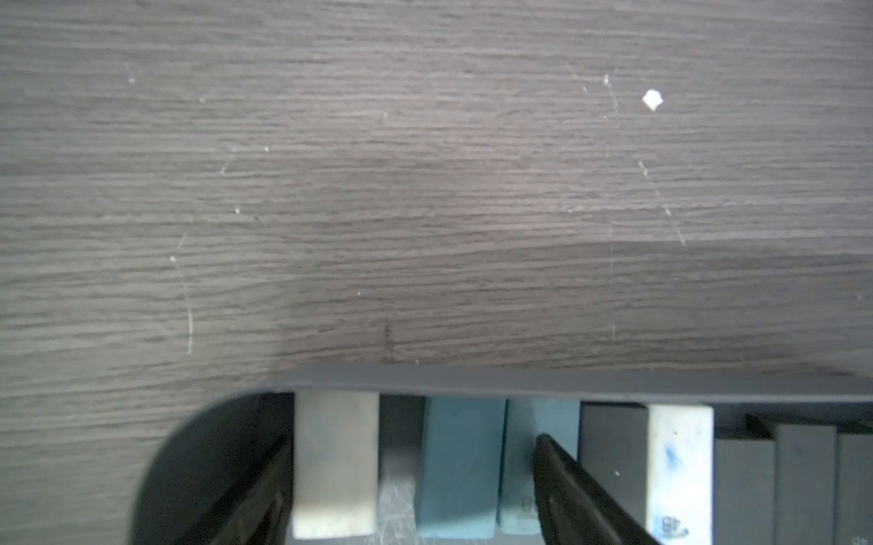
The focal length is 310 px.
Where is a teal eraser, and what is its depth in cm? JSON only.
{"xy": [460, 467], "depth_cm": 9.1}
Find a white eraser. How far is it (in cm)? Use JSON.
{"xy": [335, 462], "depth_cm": 8.6}
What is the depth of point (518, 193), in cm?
10.7
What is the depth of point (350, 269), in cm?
10.2
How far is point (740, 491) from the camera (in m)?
0.103
